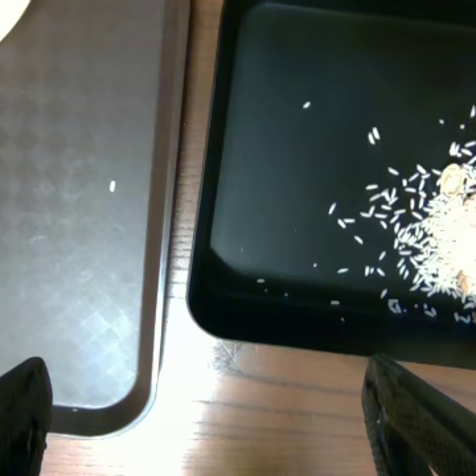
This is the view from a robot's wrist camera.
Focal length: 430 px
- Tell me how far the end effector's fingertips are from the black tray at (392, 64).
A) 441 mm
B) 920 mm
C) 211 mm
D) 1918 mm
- C
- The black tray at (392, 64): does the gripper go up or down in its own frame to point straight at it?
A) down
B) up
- B
